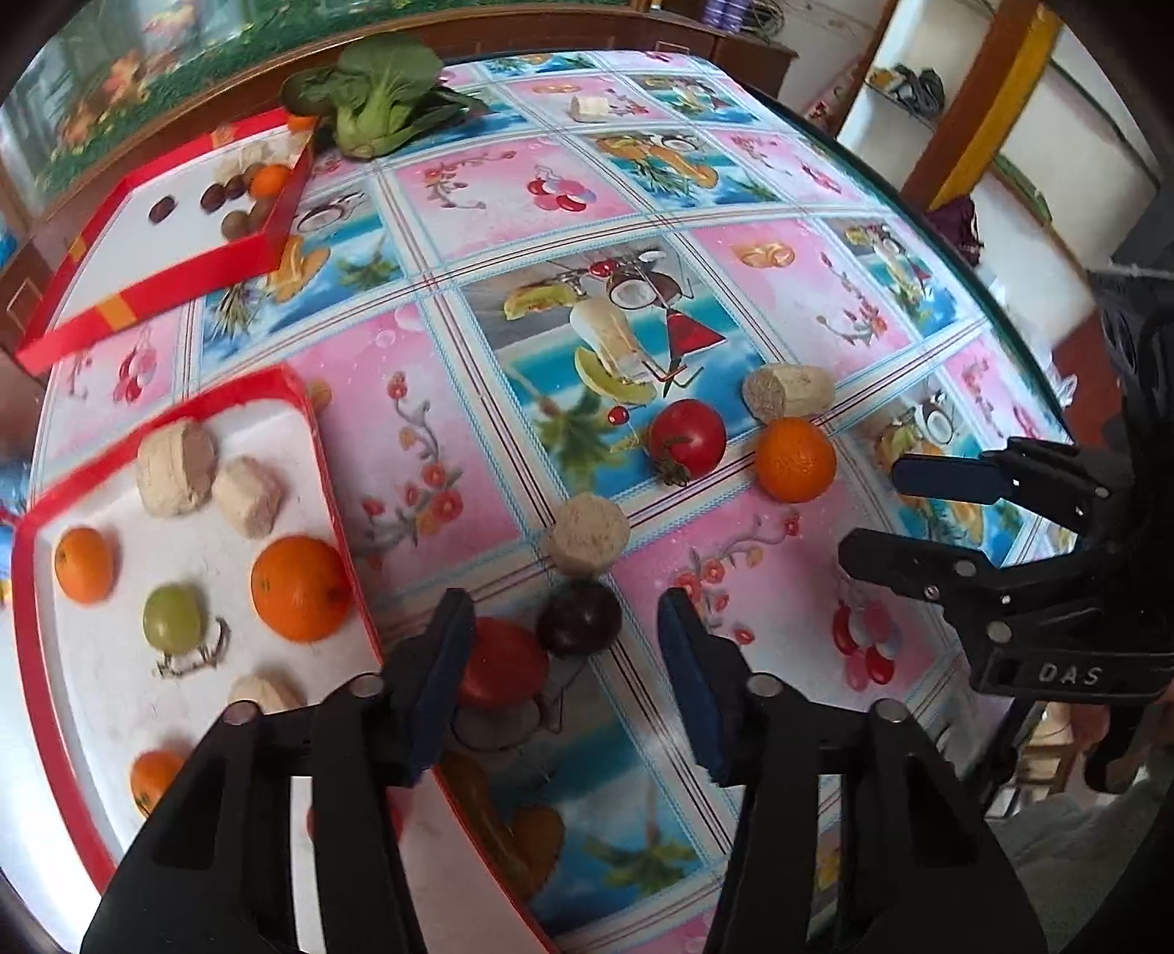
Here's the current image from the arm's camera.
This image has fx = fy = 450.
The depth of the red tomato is 0.13 m.
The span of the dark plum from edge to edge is 0.03 m.
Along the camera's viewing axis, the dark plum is 0.13 m out.
